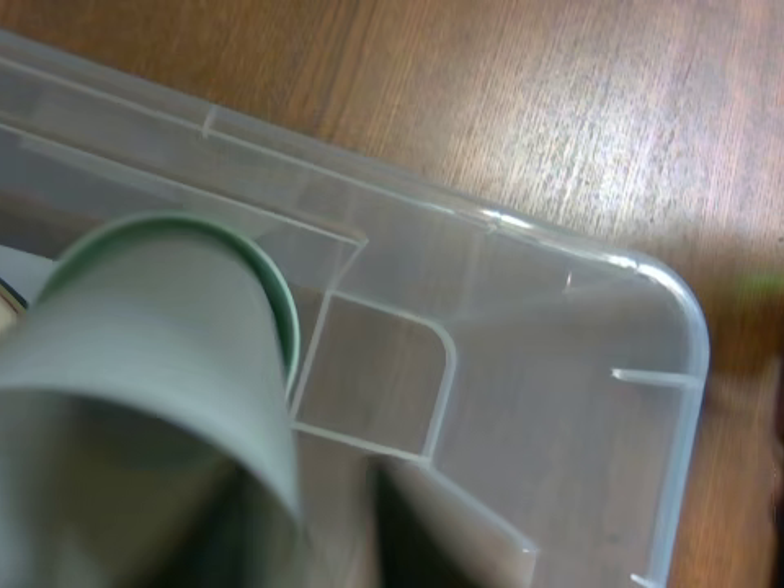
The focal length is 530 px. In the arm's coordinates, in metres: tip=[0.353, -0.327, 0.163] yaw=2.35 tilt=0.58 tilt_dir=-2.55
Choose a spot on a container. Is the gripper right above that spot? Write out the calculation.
Container: pixel (503, 345)
Spot straight below the gripper: (269, 402)
Offset right in the picture ≈ 0.125 m
Offset up in the picture ≈ 0.030 m
Picture right, in the arm's axes = (cos(yaw), sin(yaw)) = (cos(2.35), sin(2.35)) = (-0.703, 0.711)
Picture up, in the arm's axes = (-sin(yaw), cos(yaw)) = (-0.711, -0.703)
Move = offset right × picture right + offset up × picture up = 0.125 × (-0.703, 0.711) + 0.030 × (-0.711, -0.703) = (-0.109, 0.068) m
Goal = tip + move = (0.353, -0.327) + (-0.109, 0.068) = (0.244, -0.259) m
Distance to move = √((-0.109)² + 0.068²) = 0.128 m
Lined up (within 0.02 m)? 0.128 ≥ 0.02, so no
